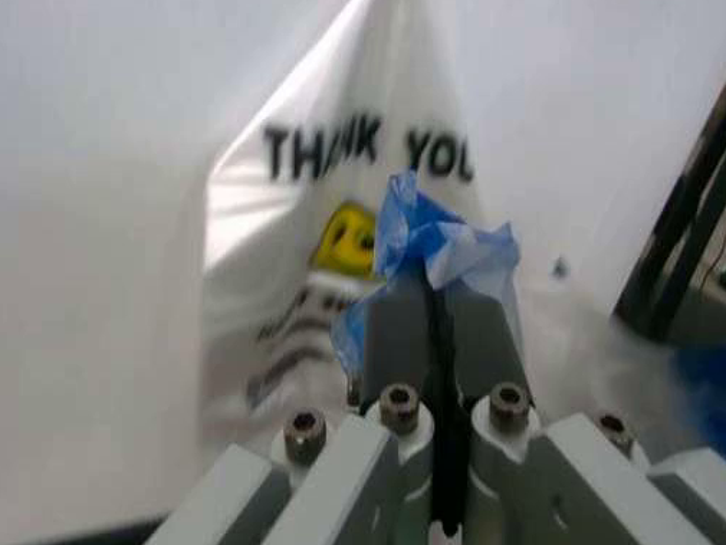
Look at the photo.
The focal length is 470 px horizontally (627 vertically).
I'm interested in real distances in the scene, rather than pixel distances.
* **distance from the point at (x=633, y=183) to the point at (x=270, y=92):** 50.3 cm
* **the point at (x=633, y=183) depth:** 62.1 cm
* **dist the point at (x=74, y=191) to the point at (x=3, y=138):** 4.9 cm
* **nearer item, the point at (x=3, y=138) vs the point at (x=200, y=367):** The point at (x=3, y=138)
* **depth to the point at (x=414, y=515):** 8.9 cm
* **depth at the point at (x=74, y=191):** 36.8 cm
* **measured depth of the point at (x=270, y=92):** 38.7 cm
* **depth to the point at (x=414, y=97):** 41.0 cm
